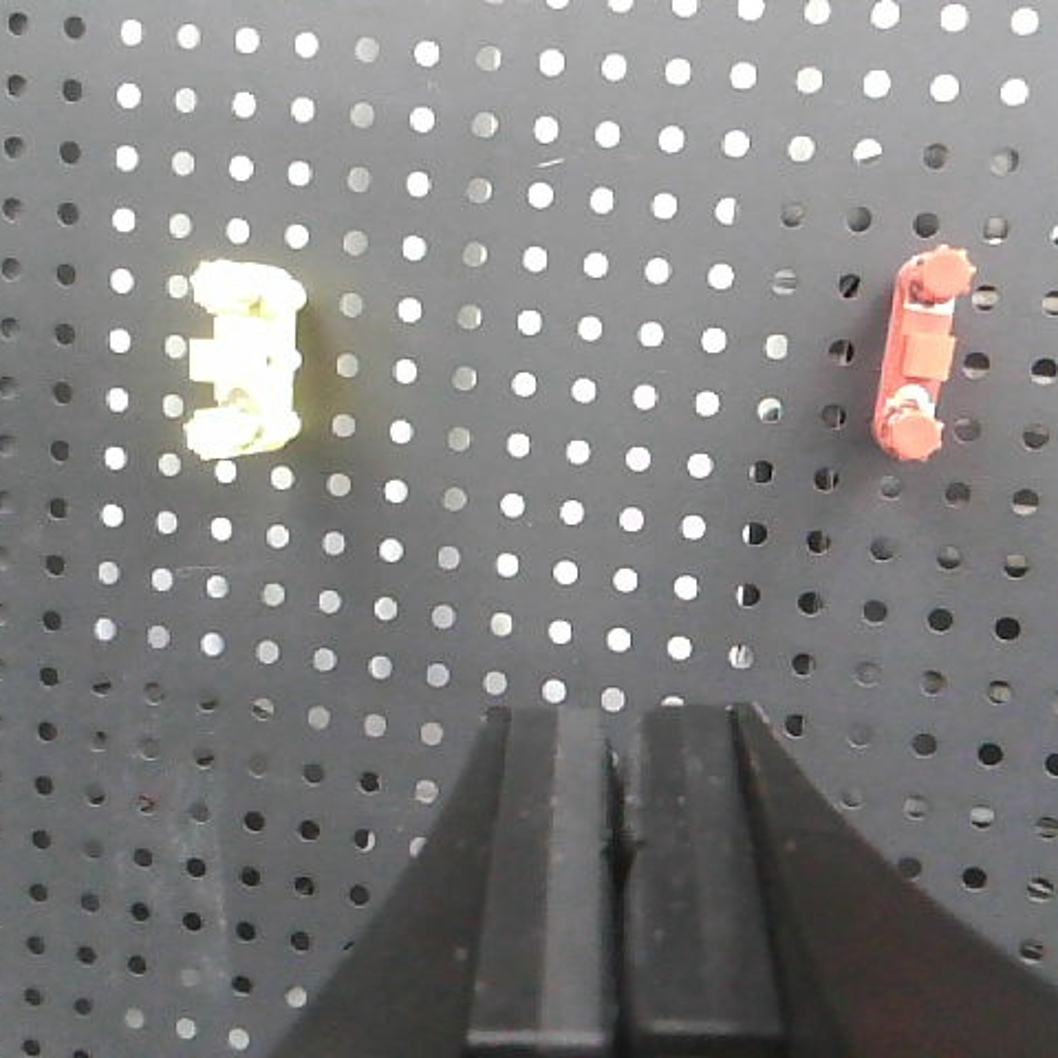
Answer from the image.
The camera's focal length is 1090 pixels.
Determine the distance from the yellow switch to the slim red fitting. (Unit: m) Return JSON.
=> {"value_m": 0.164}
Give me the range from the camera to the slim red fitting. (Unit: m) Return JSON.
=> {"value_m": 0.254}
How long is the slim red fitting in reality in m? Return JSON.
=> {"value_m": 0.049}
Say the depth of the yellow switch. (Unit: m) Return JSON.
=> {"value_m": 0.274}
